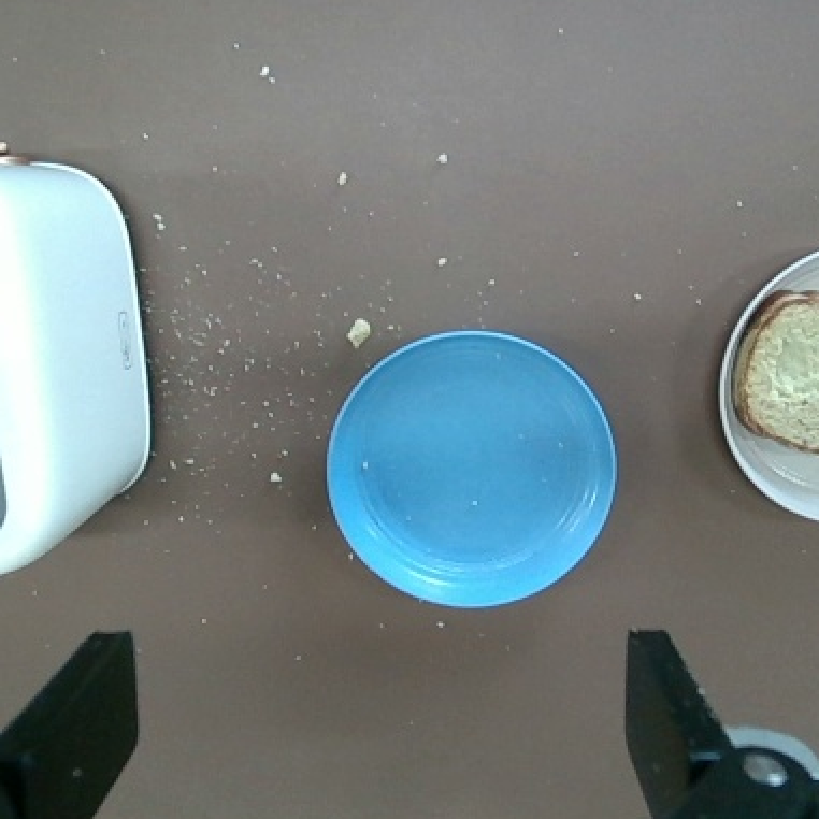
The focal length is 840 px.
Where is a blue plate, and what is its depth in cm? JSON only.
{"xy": [469, 473], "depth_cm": 58.8}
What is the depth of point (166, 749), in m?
0.631
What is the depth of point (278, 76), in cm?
55.1
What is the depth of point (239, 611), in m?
0.612
